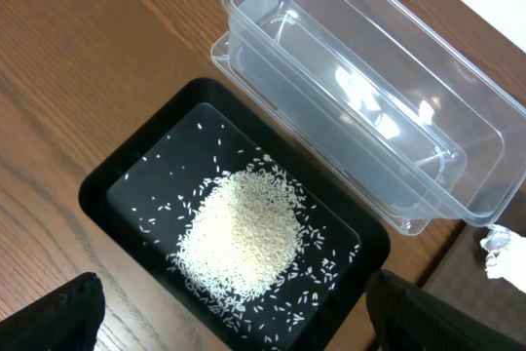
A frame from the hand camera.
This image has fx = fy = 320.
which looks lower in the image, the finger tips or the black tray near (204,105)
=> the finger tips
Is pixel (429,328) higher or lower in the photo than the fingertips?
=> lower
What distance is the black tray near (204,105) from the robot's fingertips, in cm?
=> 29.8
